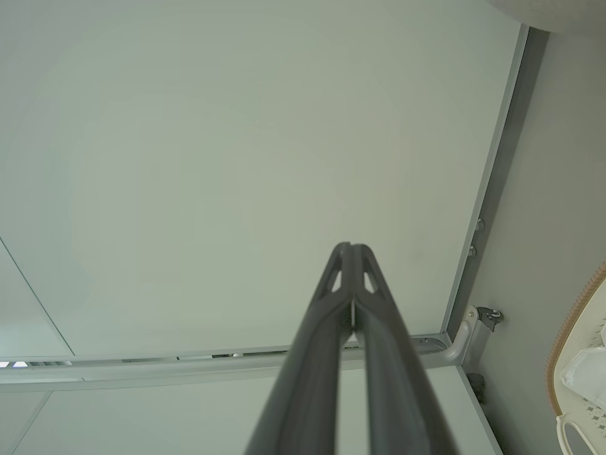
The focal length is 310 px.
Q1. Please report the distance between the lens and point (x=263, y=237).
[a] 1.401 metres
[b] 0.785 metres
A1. [b]

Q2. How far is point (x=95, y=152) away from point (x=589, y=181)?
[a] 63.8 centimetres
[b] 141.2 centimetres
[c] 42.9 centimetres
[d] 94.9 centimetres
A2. [d]

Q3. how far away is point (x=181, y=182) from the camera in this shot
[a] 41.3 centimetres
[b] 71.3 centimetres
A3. [b]

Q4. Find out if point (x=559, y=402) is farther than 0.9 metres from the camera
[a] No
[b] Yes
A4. [a]

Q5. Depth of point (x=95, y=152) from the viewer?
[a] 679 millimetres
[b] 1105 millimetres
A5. [a]

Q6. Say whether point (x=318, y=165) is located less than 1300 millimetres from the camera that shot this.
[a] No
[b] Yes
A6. [b]

